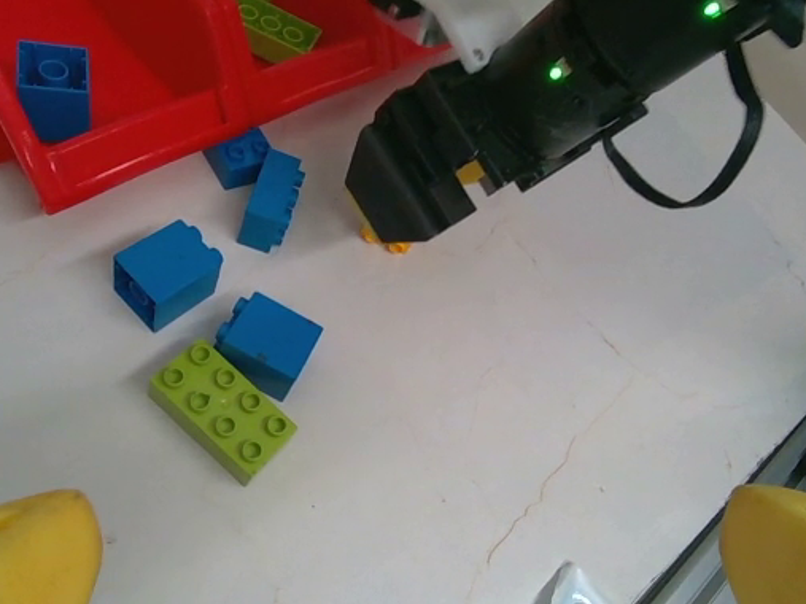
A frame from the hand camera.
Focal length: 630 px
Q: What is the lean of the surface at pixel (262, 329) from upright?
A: 88 deg
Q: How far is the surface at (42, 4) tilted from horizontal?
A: 1 deg
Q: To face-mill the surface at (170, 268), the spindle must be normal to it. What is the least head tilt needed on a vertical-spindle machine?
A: 1 deg
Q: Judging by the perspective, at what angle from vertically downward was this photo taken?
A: 36 deg
